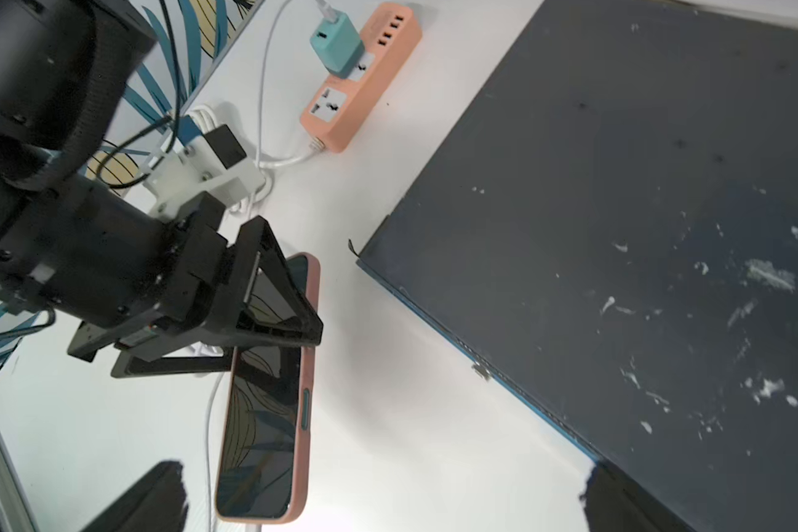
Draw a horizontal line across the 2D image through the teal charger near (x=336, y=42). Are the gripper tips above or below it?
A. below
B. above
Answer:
A
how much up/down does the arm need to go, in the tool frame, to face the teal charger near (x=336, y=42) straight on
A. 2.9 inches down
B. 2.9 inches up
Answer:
B
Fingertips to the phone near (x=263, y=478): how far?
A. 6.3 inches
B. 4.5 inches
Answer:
A
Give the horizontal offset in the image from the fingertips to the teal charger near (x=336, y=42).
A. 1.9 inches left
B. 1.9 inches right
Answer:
A
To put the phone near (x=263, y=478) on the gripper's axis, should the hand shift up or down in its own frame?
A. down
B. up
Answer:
A
